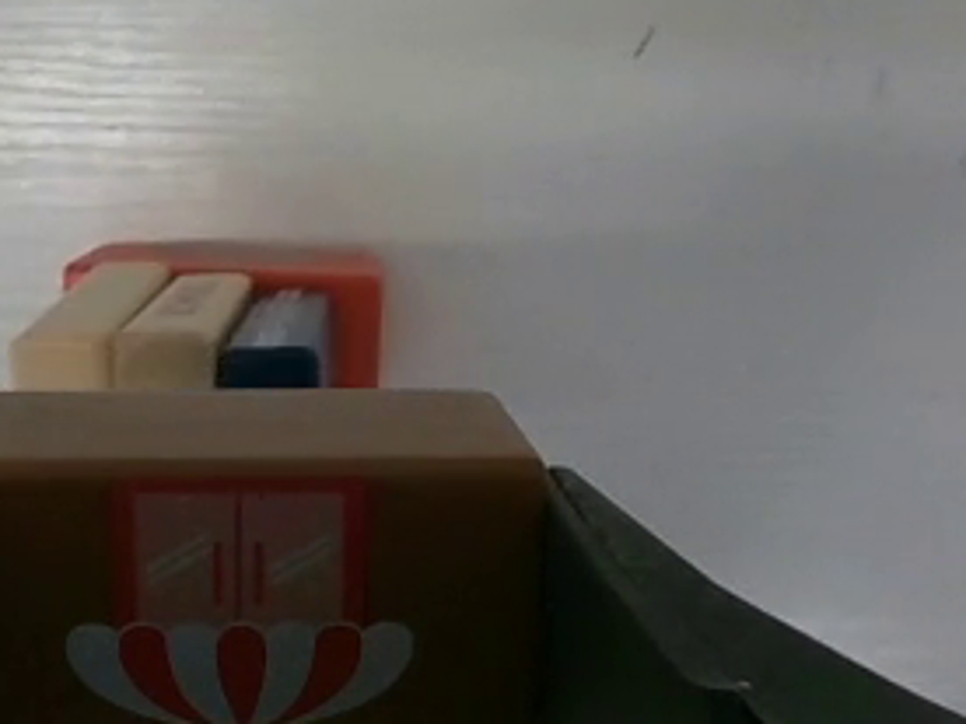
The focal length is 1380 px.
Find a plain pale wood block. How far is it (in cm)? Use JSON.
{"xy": [169, 348], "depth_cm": 19.5}
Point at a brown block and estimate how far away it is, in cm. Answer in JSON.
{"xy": [162, 568], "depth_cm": 12.8}
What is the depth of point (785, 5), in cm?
26.6
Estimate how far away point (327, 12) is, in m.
0.272
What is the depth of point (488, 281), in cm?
27.9
